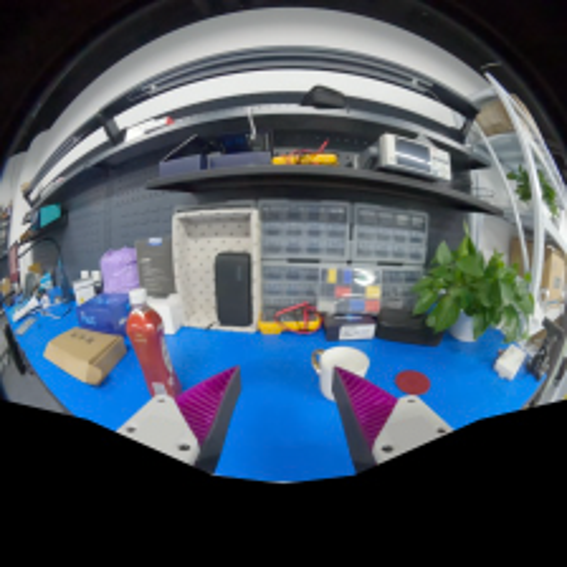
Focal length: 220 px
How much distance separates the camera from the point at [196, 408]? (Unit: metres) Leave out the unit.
0.090
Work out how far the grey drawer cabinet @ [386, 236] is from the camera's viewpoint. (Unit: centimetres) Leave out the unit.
64.1
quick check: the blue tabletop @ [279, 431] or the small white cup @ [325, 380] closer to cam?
blue tabletop
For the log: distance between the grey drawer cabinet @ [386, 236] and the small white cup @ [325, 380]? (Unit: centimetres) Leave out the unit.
49.1
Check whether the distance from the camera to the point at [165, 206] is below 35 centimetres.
no
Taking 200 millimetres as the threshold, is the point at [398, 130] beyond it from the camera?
yes
